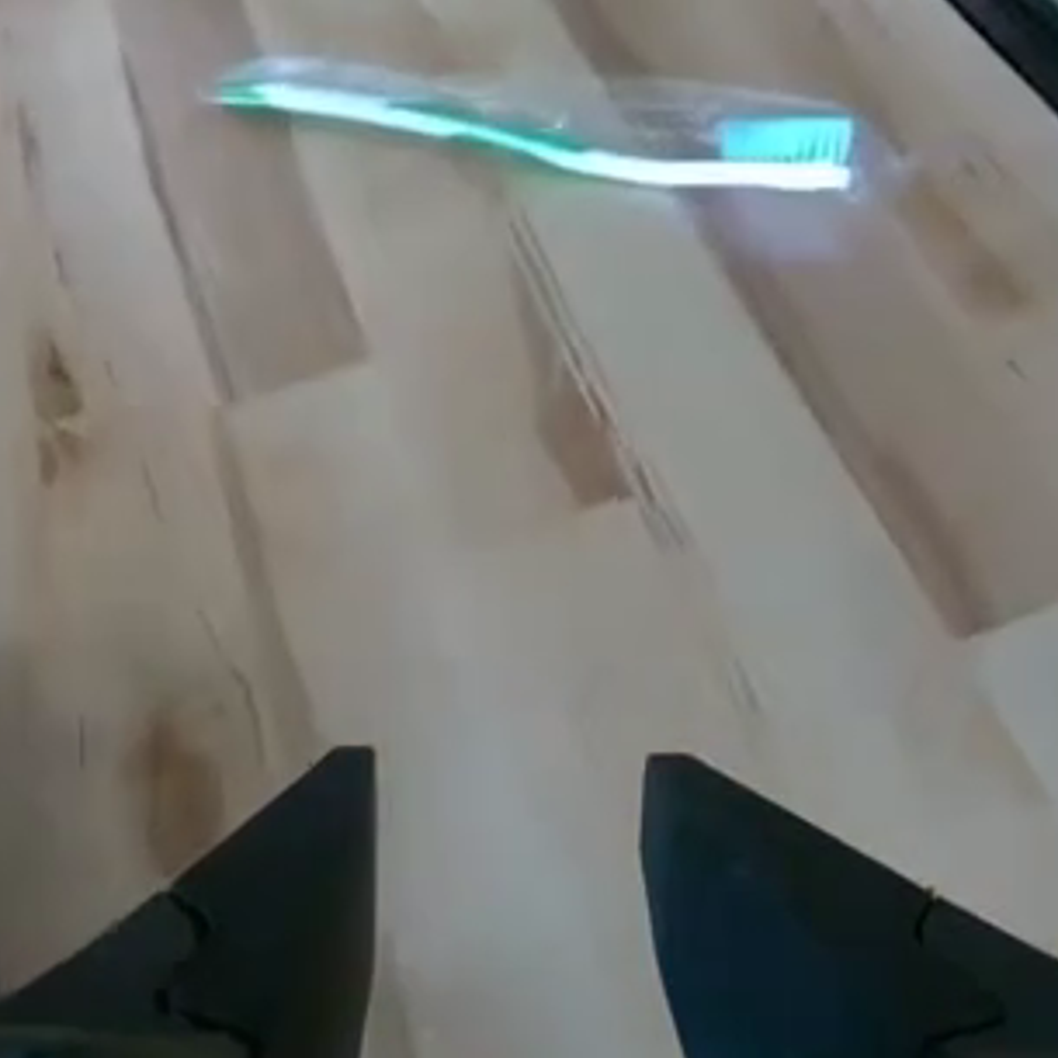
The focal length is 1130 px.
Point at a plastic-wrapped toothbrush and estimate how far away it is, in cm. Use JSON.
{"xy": [667, 133], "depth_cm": 29.5}
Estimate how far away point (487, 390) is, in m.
0.269
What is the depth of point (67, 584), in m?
0.265
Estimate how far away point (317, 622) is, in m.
0.246
